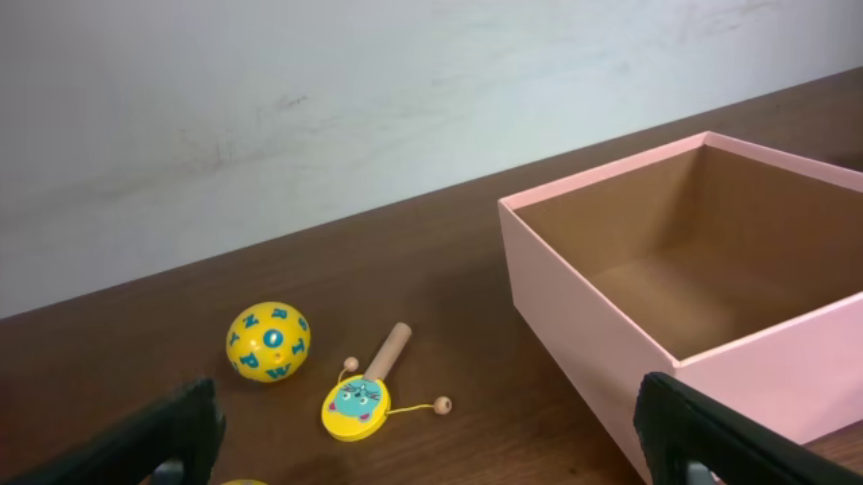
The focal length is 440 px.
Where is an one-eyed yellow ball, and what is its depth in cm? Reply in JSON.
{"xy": [267, 344], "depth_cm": 32.7}
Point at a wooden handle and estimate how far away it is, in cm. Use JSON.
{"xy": [387, 354], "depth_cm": 34.3}
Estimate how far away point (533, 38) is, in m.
0.569
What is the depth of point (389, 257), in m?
0.500
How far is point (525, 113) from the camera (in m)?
0.611
